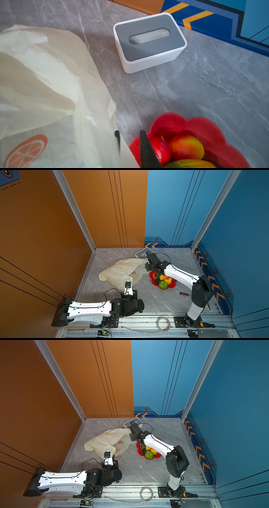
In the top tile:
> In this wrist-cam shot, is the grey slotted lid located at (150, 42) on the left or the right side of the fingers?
Right
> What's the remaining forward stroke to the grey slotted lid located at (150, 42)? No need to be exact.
20 cm
